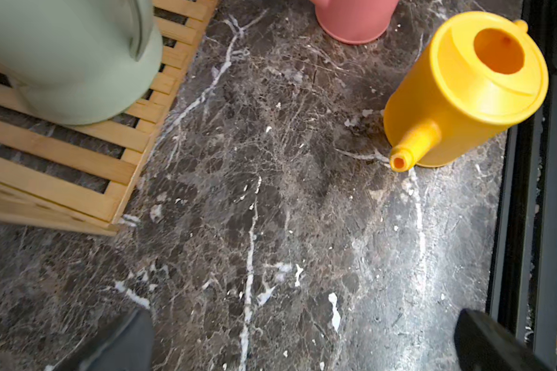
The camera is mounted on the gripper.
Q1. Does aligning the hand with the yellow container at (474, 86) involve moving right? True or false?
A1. true

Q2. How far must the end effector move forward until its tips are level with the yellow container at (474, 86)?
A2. About 16.5 centimeters along the axis.

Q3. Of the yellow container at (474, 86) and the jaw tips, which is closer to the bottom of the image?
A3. The jaw tips are nearer the bottom of the image than the yellow container at (474, 86).

